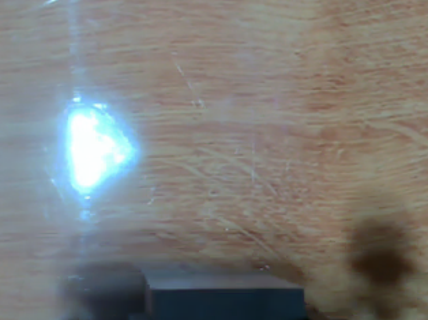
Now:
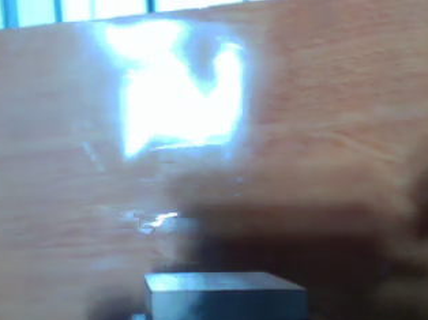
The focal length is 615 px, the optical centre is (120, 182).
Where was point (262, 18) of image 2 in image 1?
out of view
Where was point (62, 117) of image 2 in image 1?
[68, 94]
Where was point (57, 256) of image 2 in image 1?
[56, 268]
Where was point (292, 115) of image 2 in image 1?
[346, 100]
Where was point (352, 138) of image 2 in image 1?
[415, 130]
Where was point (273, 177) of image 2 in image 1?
[324, 174]
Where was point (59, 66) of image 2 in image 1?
[66, 31]
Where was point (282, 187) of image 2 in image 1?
[335, 186]
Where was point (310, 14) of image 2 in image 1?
out of view
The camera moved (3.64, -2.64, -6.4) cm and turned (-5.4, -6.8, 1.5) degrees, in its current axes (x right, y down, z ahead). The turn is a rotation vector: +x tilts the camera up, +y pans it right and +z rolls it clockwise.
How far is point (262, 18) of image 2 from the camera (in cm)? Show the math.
In image 1: out of view, so can't triangulate
Estimated depth ≈ 29.7 cm
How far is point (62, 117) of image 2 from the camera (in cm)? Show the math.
In image 1: (68, 94)
Lens distortion: small
Corrected for the turn = (68, 94) rotated by (5.4, 6.8, -1.5) degrees = (138, 35)
Disparity in y = 35 - 117 = -82 px
Pixels from centre = 35 - 182 = -147 px
Depth = (focal length * move down - pixels from centre * move ahead) / disparity = (615 * (-2.64) - (-147) * (-6.4)) / (-82) = (-1623.6 - 940.8) / (-82) = -2564.4 / (-82) = 31.3 cm
